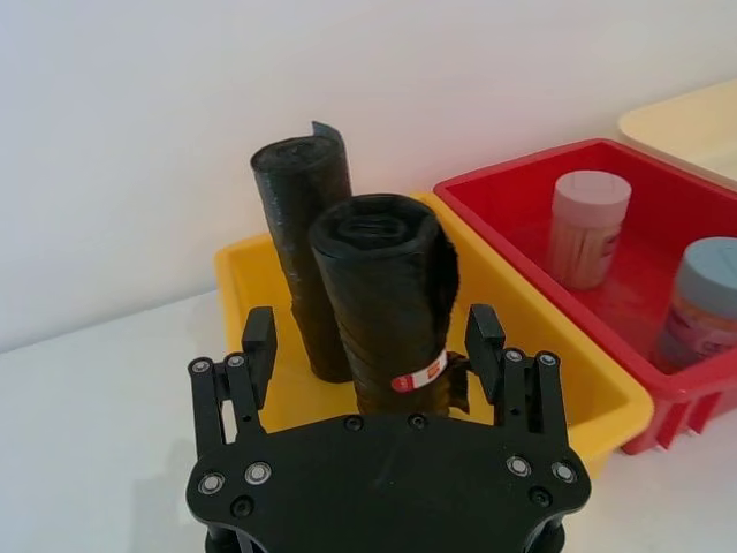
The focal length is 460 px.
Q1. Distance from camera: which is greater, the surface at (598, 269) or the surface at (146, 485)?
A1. My answer is the surface at (598, 269).

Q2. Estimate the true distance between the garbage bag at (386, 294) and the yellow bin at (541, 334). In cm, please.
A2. Around 12.8 cm, point to point.

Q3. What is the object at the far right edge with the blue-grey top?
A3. A small lidded container

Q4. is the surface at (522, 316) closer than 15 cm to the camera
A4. Nope.

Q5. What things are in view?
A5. Black rolls, a yellow bin, a red bin, small lidded containers, a cream tray and a gripper

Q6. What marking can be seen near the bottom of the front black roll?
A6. It has a red and white paper label.

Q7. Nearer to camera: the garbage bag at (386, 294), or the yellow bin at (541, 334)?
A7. The garbage bag is nearer.

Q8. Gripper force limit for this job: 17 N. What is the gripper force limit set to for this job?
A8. 17 N

